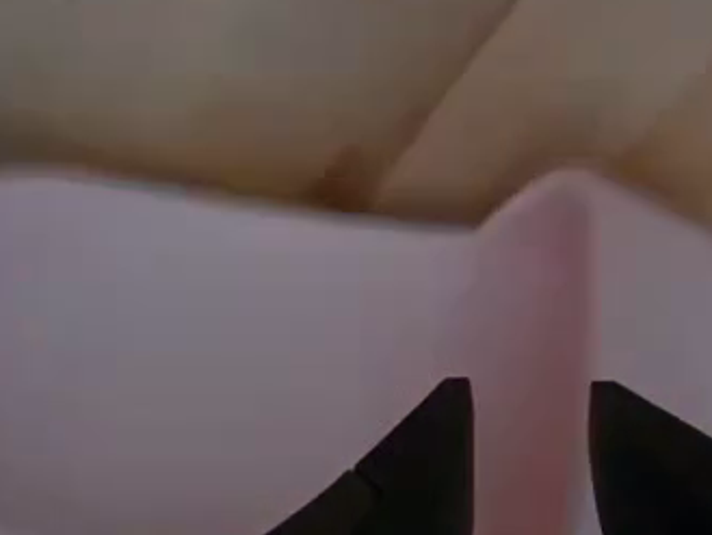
Compared with the point at (243, 31), is the point at (492, 215) closer to the camera?
[A] No
[B] Yes
Answer: A
Estimate depth: the point at (148, 63).
[A] 8.4 centimeters
[B] 15.2 centimeters
Answer: B
distance camera the point at (693, 33)
[A] 14.7 centimeters
[B] 24.4 centimeters
Answer: A
Compare the depth of the point at (217, 20) and the point at (433, 193). Which is farther?
[A] the point at (433, 193)
[B] the point at (217, 20)
Answer: A
what depth is the point at (433, 63) at
[A] 15.2 centimeters
[B] 30.2 centimeters
Answer: A
Taking depth into account, what's the distance between the point at (693, 33) and the point at (148, 63)?
[A] 21.1 centimeters
[B] 38.5 centimeters
[C] 11.6 centimeters
[D] 6.4 centimeters
Answer: C
